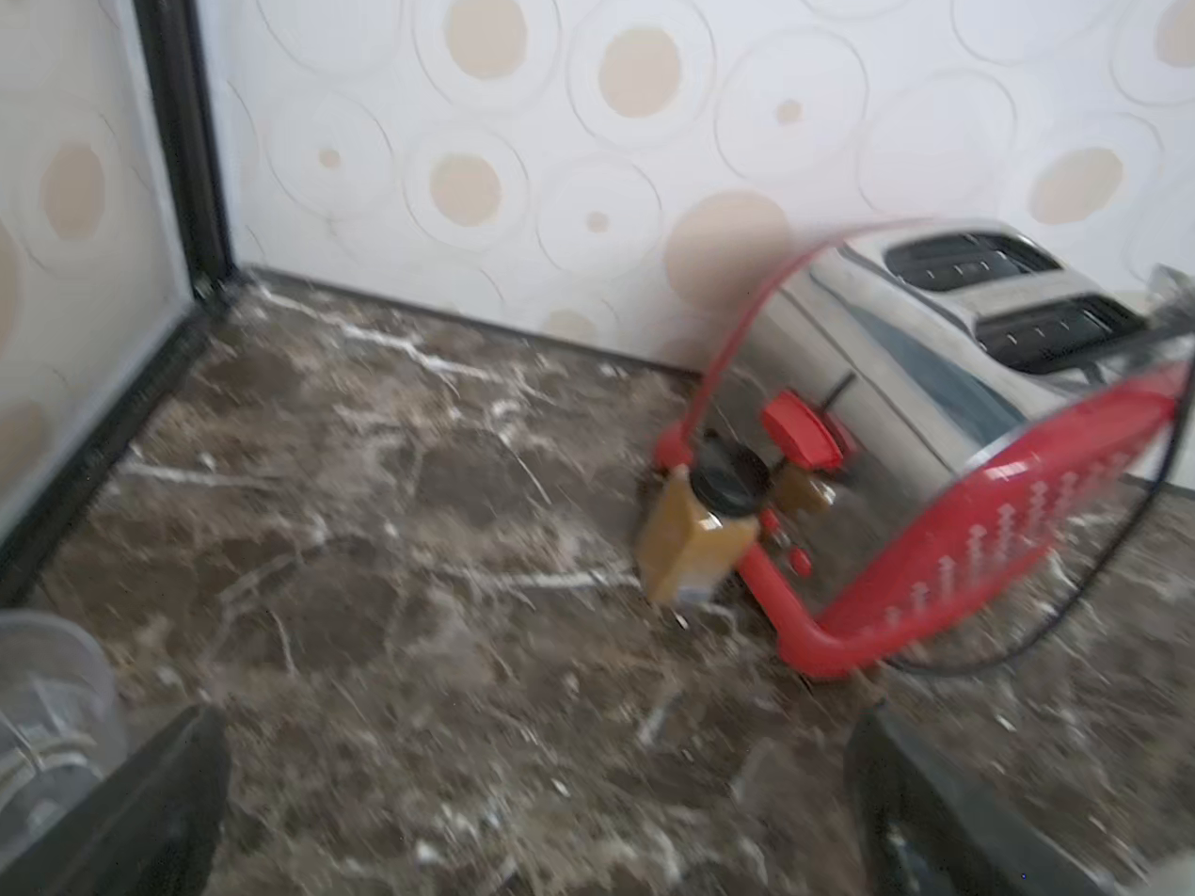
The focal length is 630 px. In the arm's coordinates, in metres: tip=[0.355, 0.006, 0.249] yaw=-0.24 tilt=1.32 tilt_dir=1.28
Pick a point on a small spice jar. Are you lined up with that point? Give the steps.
Small spice jar: pixel (699, 531)
Where the gripper would land if lowered straight down: below the image
Gap right in the image ≈ 0.125 m
Gap up in the image ≈ 0.167 m
Image right, in the arm's axes = (cos(yaw), sin(yaw)) = (cos(-0.24), sin(-0.24)) = (0.971, -0.238)
Image up, in the arm's axes = (-sin(yaw), cos(yaw)) = (0.238, 0.971)
Move = gap right × image right + gap up × image up = 0.125 × (0.971, -0.238) + 0.167 × (0.238, 0.971) = (0.161, 0.132) m
Target = tip + move = (0.355, 0.006) + (0.161, 0.132) = (0.516, 0.138) m
Distance to move = √(0.161² + 0.132²) = 0.208 m
Lined up (within 0.02 m)? 0.208 ≥ 0.02, so no
